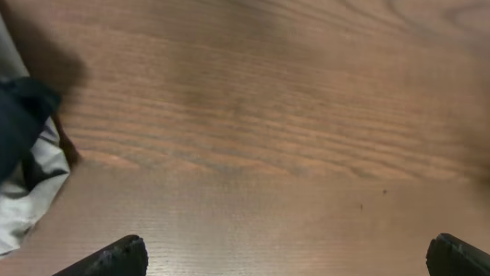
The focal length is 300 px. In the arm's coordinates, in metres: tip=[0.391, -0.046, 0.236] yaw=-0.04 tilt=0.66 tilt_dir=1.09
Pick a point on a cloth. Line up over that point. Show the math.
Cloth: pixel (26, 191)
Going straight down, the gripper lands at: (216, 202)
Gap right in the picture ≈ -0.155 m
Gap up in the picture ≈ 0.013 m
Picture right, in the arm's axes = (cos(yaw), sin(yaw)) = (cos(-0.04), sin(-0.04)) = (0.999, -0.040)
Picture up, in the arm's axes = (-sin(yaw), cos(yaw)) = (0.040, 0.999)
Move = gap right · picture right + gap up · picture up = -0.155 · (0.999, -0.040) + 0.013 · (0.040, 0.999) = (-0.154, 0.019) m
New position = tip + move = (0.391, -0.046) + (-0.154, 0.019) = (0.237, -0.027) m
Distance to move = √((-0.154)² + 0.019²) = 0.155 m
Lined up already (within 0.02 m)? 0.155 ≥ 0.02, so no
